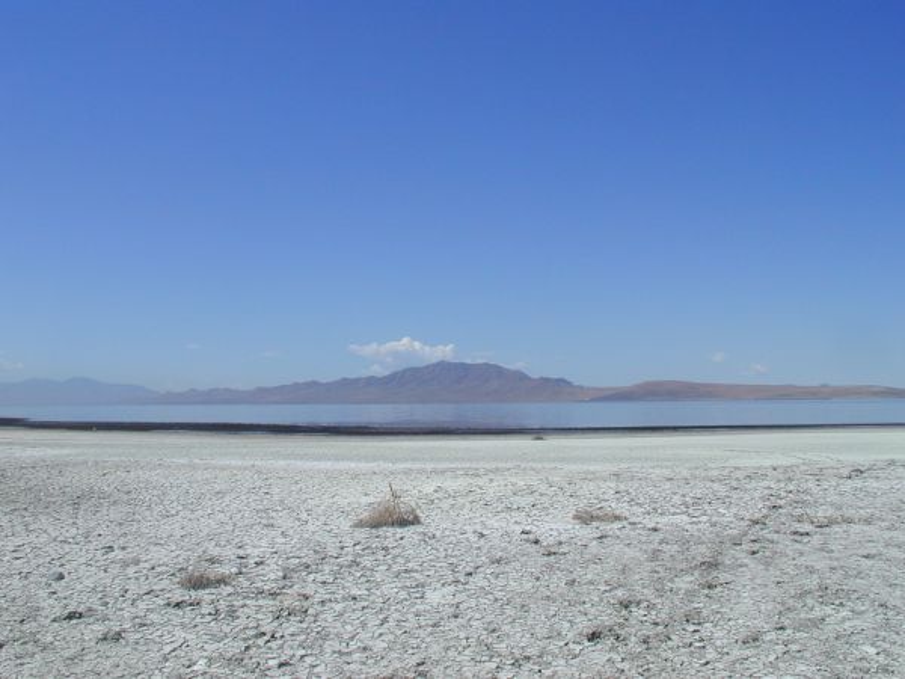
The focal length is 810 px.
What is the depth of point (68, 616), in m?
8.000
